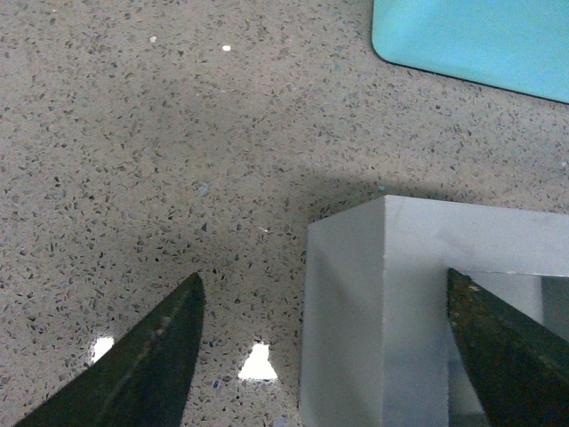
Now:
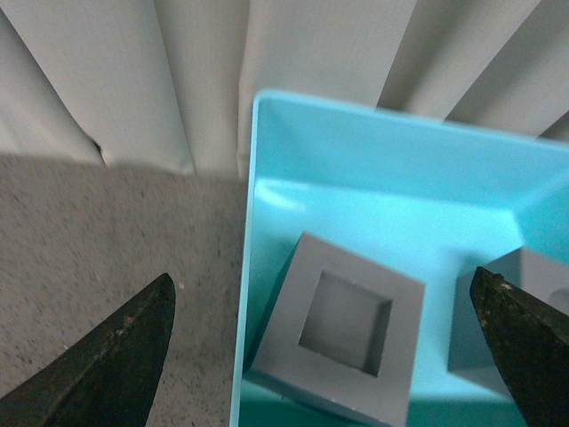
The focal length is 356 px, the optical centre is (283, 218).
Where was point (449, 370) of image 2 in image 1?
out of view
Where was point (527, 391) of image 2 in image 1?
on the gripper
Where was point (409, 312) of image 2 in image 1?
out of view
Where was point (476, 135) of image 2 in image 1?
out of view
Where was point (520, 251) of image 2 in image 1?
out of view
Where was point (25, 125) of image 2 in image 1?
out of view
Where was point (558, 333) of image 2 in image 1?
on the gripper
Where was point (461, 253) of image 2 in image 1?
out of view
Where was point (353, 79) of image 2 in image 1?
out of view
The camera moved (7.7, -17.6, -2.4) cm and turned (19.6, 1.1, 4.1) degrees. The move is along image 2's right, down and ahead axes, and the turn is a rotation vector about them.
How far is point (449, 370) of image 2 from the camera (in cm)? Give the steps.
Same point in image 1: out of view, so can't triangulate
Estimated depth ≈ 28.7 cm
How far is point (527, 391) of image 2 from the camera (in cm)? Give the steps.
Same point in image 1: it moves with the camera, so can't triangulate
Estimated depth ≈ 8.1 cm
